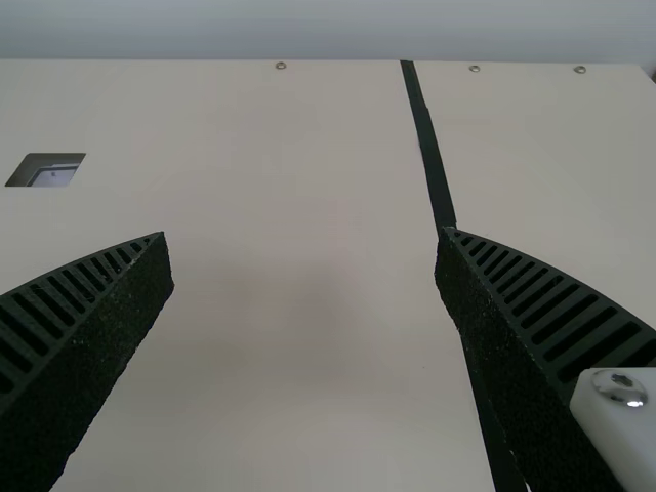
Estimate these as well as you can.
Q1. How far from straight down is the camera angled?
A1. 38°

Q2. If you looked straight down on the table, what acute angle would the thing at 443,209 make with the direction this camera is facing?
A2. 0°

